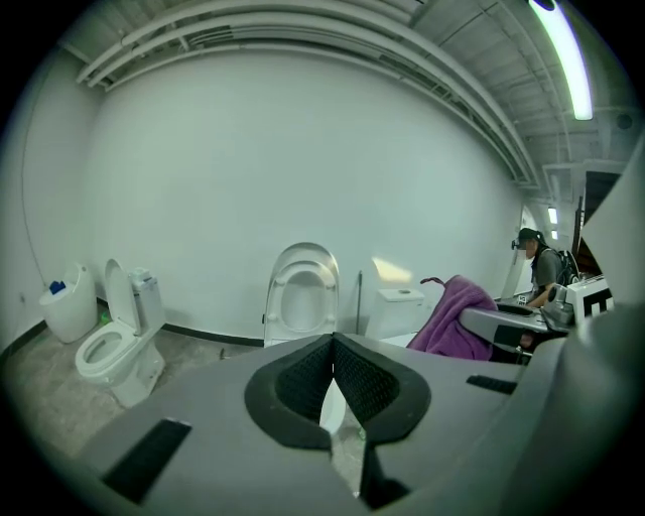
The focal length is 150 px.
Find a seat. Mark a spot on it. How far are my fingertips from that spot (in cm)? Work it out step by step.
Where the fingertips would meet: at (339, 327), depth ≈ 11.0 cm
Seat: at (303, 271), depth ≈ 75.3 cm
Forward = object depth - fingertip depth = 75.3 - 11.0 = 64.3 cm
Right of the fingertips ≈ -13.1 cm
Down from the fingertips ≈ 1.7 cm
Total distance = √(forward² + right² + down²) = √(64.3² + (-13.1)² + 1.7²) = 65.6 cm
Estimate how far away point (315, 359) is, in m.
0.084
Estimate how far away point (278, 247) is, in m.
1.054
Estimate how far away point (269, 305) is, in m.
0.723
